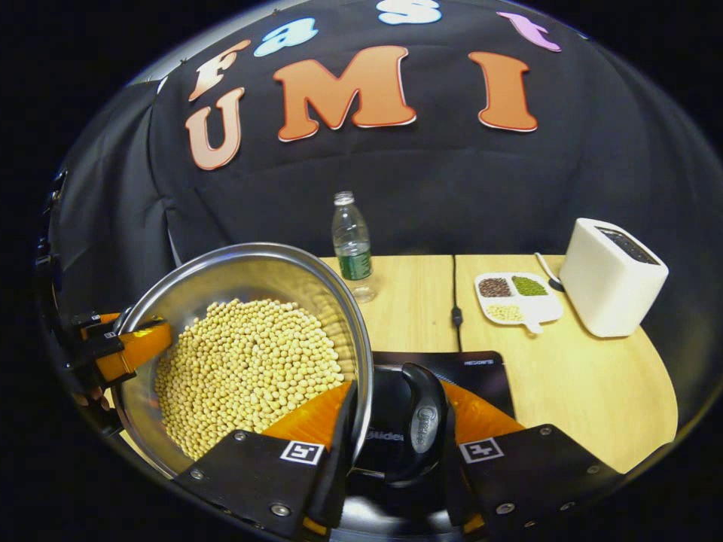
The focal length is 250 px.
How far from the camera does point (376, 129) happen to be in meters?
0.479

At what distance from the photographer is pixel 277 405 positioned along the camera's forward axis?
0.155 m

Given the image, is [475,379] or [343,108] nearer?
[475,379]

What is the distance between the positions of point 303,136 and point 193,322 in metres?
0.537

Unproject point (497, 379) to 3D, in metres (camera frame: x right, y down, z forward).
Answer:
(0.144, 0.134, 0.207)

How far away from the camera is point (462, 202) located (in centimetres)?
54.7

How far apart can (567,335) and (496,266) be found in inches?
10.38

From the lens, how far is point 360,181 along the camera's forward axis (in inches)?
22.62

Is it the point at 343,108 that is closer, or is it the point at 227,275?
the point at 227,275

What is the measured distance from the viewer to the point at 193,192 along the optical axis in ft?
2.211

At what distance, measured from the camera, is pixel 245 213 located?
0.696 metres

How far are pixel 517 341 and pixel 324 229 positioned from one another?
578mm

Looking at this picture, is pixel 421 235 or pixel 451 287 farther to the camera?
pixel 421 235

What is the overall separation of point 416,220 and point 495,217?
0.213 metres

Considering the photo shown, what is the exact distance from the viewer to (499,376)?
0.210 m

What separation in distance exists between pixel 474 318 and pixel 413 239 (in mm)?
342

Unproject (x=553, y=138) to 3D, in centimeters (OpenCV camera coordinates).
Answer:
(46.0, -38.7, 35.8)

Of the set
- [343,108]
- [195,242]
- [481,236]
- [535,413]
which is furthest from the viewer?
[195,242]

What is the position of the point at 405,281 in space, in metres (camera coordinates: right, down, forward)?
(0.094, 0.026, 0.508)

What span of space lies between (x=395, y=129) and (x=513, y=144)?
28.8 centimetres

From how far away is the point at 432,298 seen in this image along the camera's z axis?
0.440 metres

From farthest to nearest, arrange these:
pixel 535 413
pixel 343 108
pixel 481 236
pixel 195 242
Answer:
pixel 195 242 > pixel 481 236 > pixel 343 108 > pixel 535 413

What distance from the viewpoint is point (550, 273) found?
41.0cm
